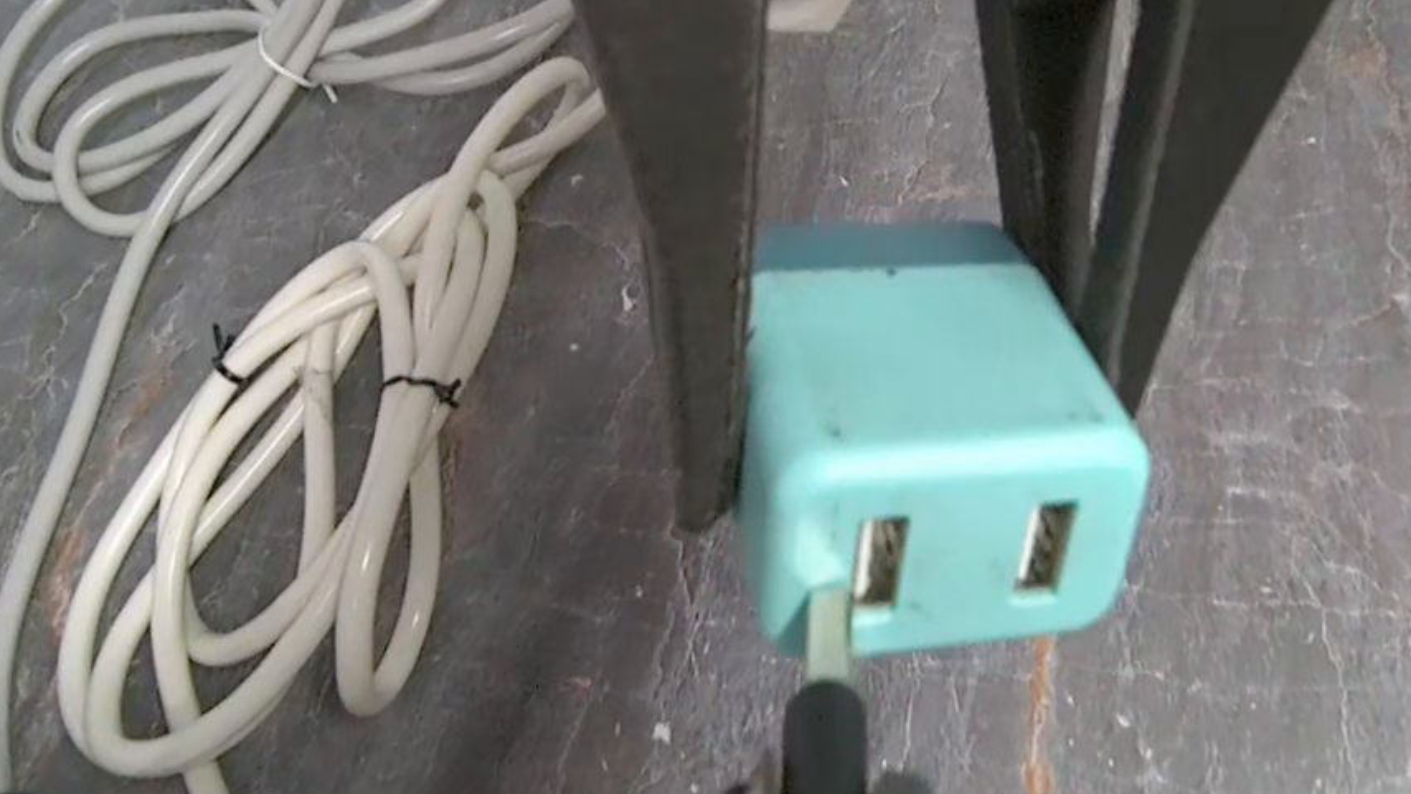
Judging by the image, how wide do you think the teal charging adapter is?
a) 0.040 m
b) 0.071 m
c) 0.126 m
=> a
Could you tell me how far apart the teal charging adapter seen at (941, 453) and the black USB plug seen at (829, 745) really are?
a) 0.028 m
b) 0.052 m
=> a
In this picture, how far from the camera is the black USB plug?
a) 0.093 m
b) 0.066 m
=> a
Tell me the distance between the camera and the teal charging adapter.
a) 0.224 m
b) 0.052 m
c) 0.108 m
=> c
